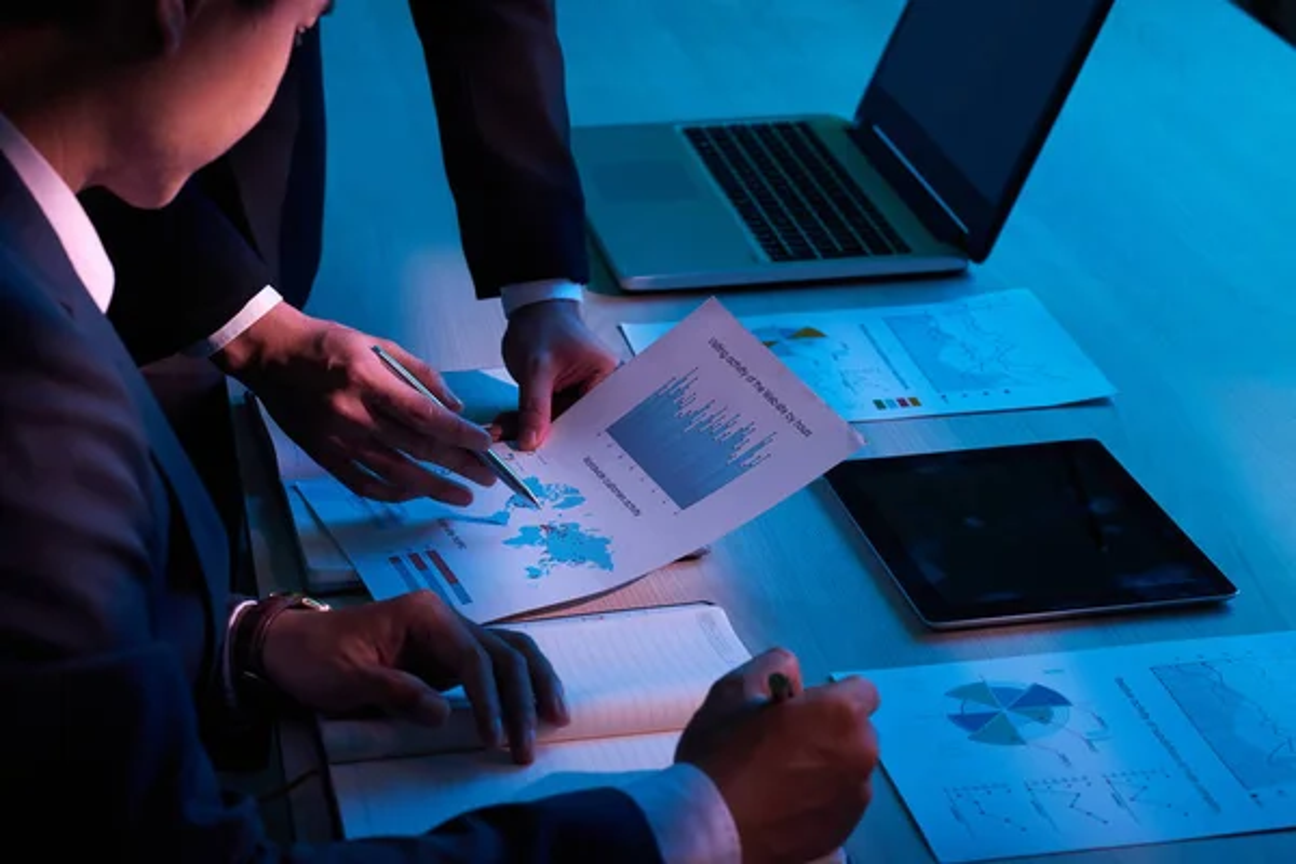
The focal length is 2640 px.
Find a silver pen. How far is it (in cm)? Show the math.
Pixel: (480, 454)
Endpoints: (374, 346), (538, 508)
Size in pixels = sqrt((538 - 374)^2 + (508 - 346)^2) = 231 px
Actual size: about 12.5 cm
Depth = focal length * actual size / size in pixels = 2640 * 12.5 / 231 = 142.9 cm
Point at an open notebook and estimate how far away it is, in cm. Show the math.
Pixel: (599, 741)
Endpoints: (340, 806), (741, 642)
Size in pixels = sqrt((741 - 340)^2 + (806 - 642)^2) = 433 px
Actual size: about 21.1 cm
Depth = focal length * actual size / size in pixels = 2640 * 21.1 / 433 = 128.6 cm
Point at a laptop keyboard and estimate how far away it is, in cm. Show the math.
Pixel: (793, 193)
Endpoints: (690, 126), (901, 253)
Size in pixels = sqrt((901 - 690)^2 + (253 - 126)^2) = 246 px
Actual size: about 17.3 cm
Depth = focal length * actual size / size in pixels = 2640 * 17.3 / 246 = 185.7 cm
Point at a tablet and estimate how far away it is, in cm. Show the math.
Pixel: (1022, 536)
Endpoints: (837, 493), (1234, 588)
Size in pixels = sqrt((1234 - 837)^2 + (588 - 493)^2) = 408 px
Actual size: about 22.5 cm
Depth = focal length * actual size / size in pixels = 2640 * 22.5 / 408 = 145.6 cm
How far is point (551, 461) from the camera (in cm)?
147.6
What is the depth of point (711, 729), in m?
1.229
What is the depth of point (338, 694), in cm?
127.9
